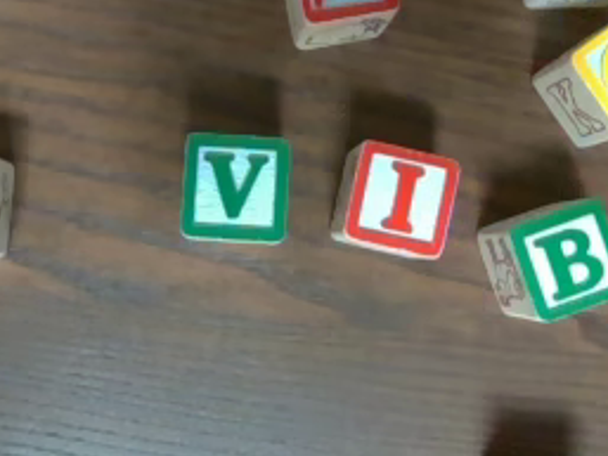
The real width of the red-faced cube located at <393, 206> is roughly 3 cm.
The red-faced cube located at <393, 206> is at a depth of 22 cm.
